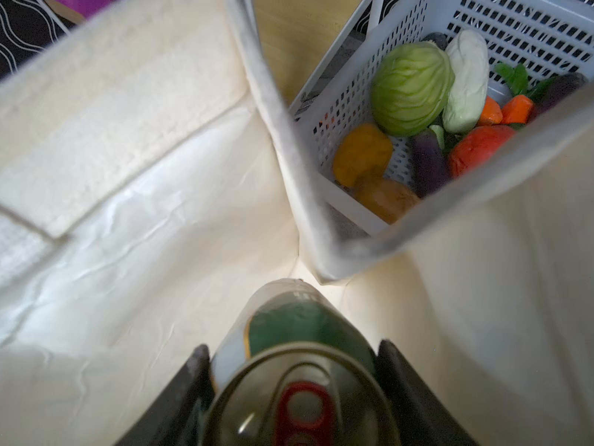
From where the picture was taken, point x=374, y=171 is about 11.6 inches away.
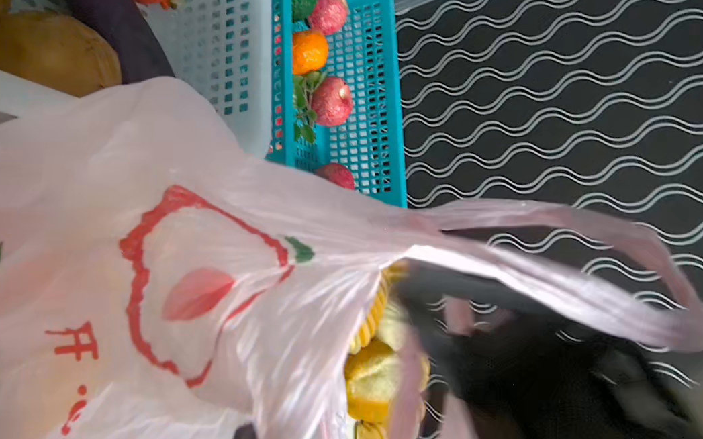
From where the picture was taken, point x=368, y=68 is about 24.6 inches away.
